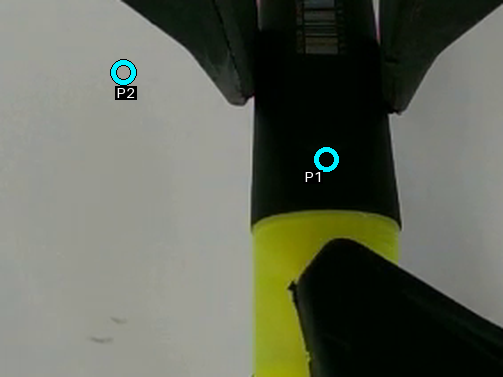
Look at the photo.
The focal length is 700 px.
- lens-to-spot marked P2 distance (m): 0.37
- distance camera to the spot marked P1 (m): 0.12
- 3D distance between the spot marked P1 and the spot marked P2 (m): 0.27
